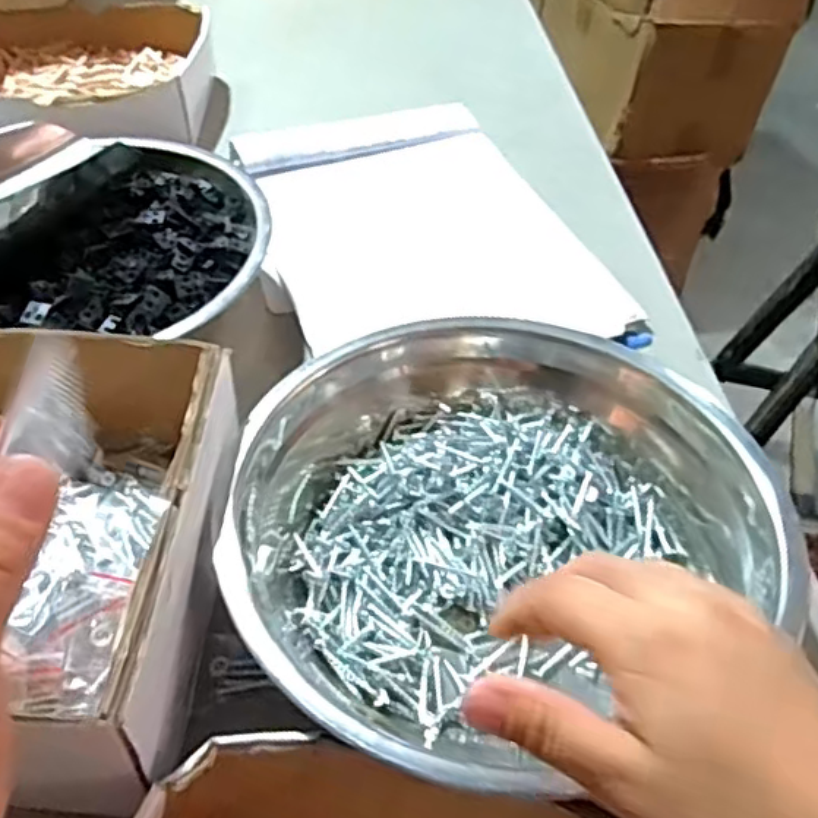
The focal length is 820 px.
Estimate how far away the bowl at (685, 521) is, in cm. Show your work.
Edges: (214, 558), (809, 562)
Actual span ≈ 29.8 cm
Span in the image = √((809 - 214)² + (562 - 558)²) = 595 px
Distance = focal length · actual span / span in the image = 820 · 29.8 / 595 = 41.1 cm
